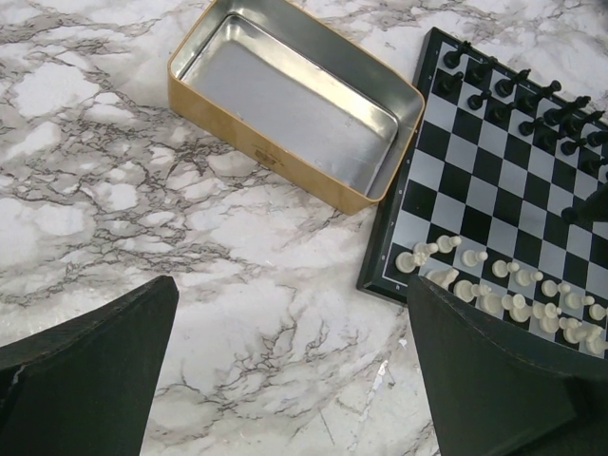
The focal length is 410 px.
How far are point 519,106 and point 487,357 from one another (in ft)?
1.404

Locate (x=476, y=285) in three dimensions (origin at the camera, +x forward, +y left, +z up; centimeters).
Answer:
(35.2, -14.9, -5.0)

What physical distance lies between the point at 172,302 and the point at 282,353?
0.653 feet

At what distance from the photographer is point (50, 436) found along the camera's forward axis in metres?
0.077

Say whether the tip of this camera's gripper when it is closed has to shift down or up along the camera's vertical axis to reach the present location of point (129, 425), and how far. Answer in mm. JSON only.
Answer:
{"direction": "down", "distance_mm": 32}

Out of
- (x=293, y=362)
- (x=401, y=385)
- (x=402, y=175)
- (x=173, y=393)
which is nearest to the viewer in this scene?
(x=173, y=393)

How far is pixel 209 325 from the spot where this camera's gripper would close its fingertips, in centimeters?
18.9

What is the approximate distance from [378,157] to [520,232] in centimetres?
16.1

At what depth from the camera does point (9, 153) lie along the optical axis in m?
0.301

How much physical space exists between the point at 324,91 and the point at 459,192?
15.9 cm

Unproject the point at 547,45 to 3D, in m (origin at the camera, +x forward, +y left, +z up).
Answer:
(0.491, -0.296, 0.222)

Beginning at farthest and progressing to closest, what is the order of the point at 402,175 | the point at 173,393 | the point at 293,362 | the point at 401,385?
the point at 402,175
the point at 401,385
the point at 293,362
the point at 173,393

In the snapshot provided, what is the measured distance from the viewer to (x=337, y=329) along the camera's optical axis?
34.6 cm

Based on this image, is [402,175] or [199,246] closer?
[199,246]

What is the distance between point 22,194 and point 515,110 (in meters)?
0.459

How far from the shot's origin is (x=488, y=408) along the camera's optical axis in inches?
3.28

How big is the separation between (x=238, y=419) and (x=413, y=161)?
26.6 cm

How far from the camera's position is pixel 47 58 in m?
0.322

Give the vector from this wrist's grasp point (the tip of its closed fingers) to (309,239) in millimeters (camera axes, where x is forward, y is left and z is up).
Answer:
(205, -9, 10)

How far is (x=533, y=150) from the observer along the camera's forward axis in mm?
427

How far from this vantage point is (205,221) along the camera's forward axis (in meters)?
0.332

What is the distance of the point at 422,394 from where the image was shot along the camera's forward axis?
35.6 centimetres

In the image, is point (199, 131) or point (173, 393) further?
point (199, 131)

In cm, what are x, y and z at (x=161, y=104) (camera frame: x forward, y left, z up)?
(34.1, 11.7, 10.1)

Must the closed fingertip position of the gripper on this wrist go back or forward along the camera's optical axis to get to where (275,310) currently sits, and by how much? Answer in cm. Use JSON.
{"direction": "forward", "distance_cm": 18.5}

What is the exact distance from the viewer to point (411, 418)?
349 millimetres

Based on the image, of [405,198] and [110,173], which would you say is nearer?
[110,173]
